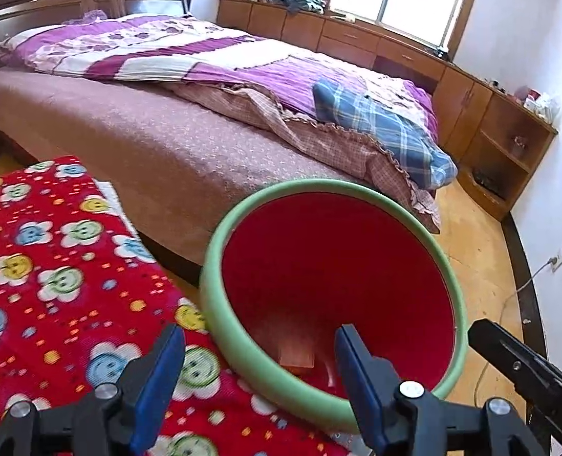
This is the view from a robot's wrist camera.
Prompt: Tell me by how much the spot at pixel (253, 12) is farther from the camera than the spot at pixel (521, 269).
Response: 123.2 cm.

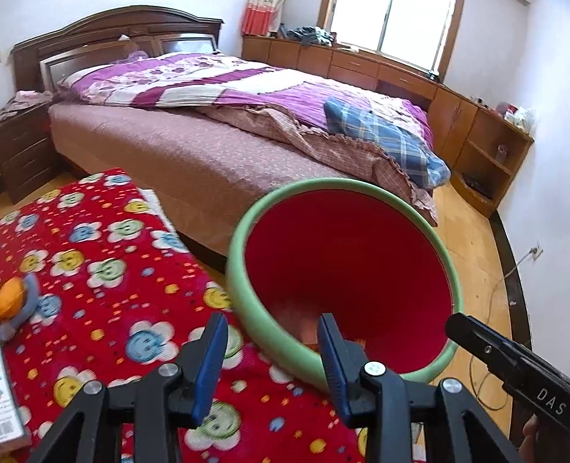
Prompt: Tell me by how much the spot at pixel (288, 52) is farther from the camera than the spot at pixel (367, 181).
Response: 192.7 cm.

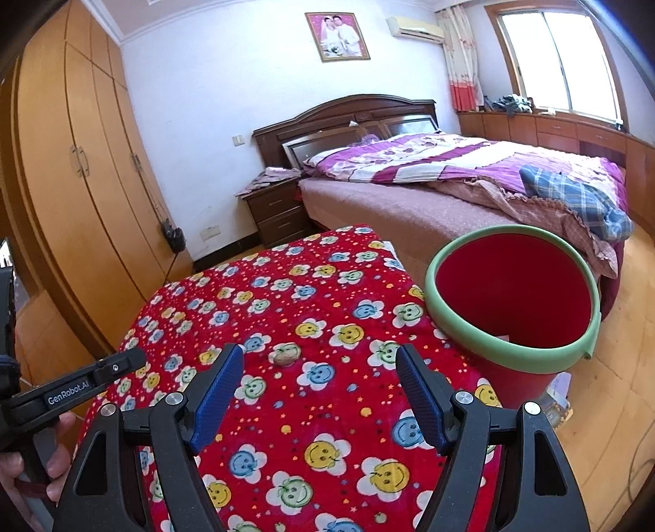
Prompt: Tell me by how much the spot at pixel (444, 149) is farther from the camera than the spot at pixel (521, 240).
Response: 120.6 cm.

